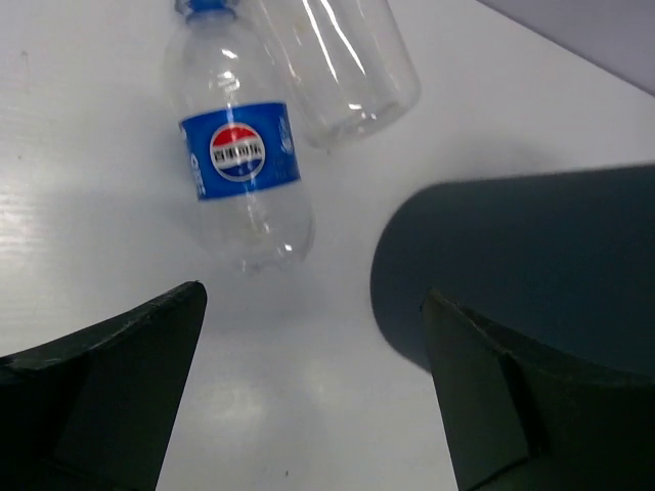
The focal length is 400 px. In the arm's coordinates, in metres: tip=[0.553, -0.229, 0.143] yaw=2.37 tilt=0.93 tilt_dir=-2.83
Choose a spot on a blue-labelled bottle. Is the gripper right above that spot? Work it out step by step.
Blue-labelled bottle: at (223, 87)
Spot straight below the gripper: (218, 261)
Error right in the picture ≈ -0.011 m
Error up in the picture ≈ 0.090 m
Picture right, in the arm's axes = (cos(yaw), sin(yaw)) = (cos(2.37), sin(2.37)) = (-0.717, 0.697)
Picture up, in the arm's axes = (-sin(yaw), cos(yaw)) = (-0.697, -0.717)
Move = error right × picture right + error up × picture up = -0.011 × (-0.717, 0.697) + 0.090 × (-0.697, -0.717) = (-0.055, -0.072) m
Target = tip + move = (0.553, -0.229) + (-0.055, -0.072) = (0.498, -0.301) m
Distance to move = √((-0.055)² + (-0.072)²) = 0.091 m
Lined up (within 0.02 m)? 0.091 ≥ 0.02, so no
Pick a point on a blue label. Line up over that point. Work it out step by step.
Blue label: at (242, 152)
Spot straight below the gripper: (218, 261)
Error right in the picture ≈ -0.005 m (measured parallel to the ground, though from here the point appears right of the landing spot)
Error up in the picture ≈ 0.058 m
Picture right, in the arm's axes = (cos(yaw), sin(yaw)) = (cos(2.37), sin(2.37)) = (-0.717, 0.697)
Picture up, in the arm's axes = (-sin(yaw), cos(yaw)) = (-0.697, -0.717)
Move = error right × picture right + error up × picture up = -0.005 × (-0.717, 0.697) + 0.058 × (-0.697, -0.717) = (-0.037, -0.045) m
Target = tip + move = (0.553, -0.229) + (-0.037, -0.045) = (0.516, -0.274) m
Distance to move = √((-0.037)² + (-0.045)²) = 0.058 m
Lined up before moving (within 0.02 m)? 0.058 ≥ 0.02, so no
